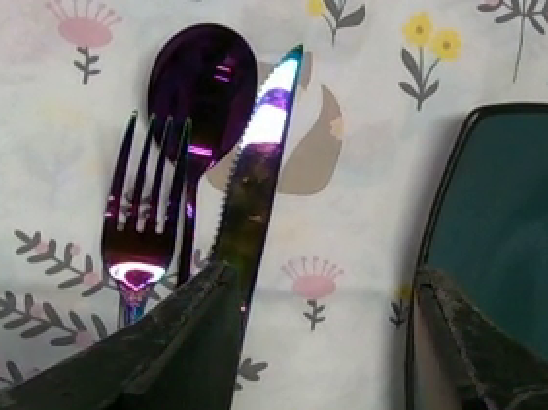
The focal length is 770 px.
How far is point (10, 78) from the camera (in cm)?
26.0
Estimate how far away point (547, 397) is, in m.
0.08
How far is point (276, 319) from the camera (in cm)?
30.2
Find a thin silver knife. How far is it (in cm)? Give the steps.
Location: (257, 166)
Edges: (229, 175), (277, 185)
Apparent size = sqrt((277 - 229)**2 + (185 - 175)**2) = 49 px
Actual size ~ 1.9 cm
Depth = focal length * actual size / apparent size = 770 * 1.9 / 49 = 29.9 cm
